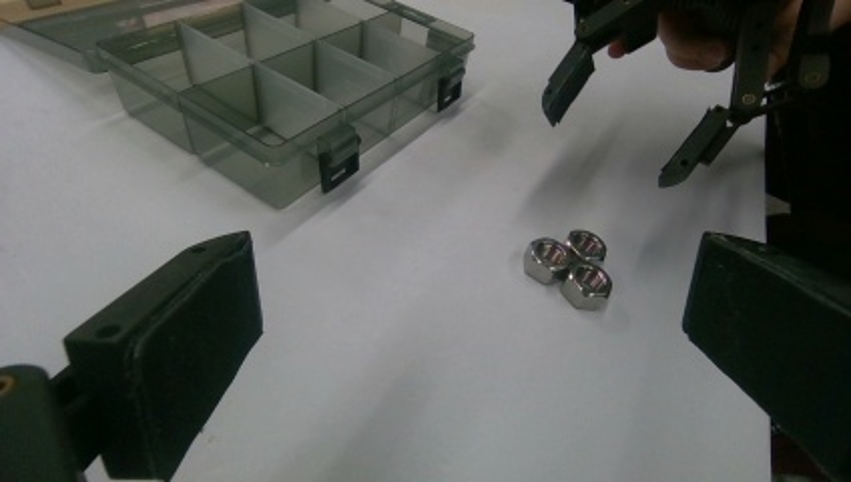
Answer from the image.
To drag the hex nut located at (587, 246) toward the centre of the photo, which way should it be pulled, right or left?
Left
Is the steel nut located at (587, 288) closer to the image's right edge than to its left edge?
Yes
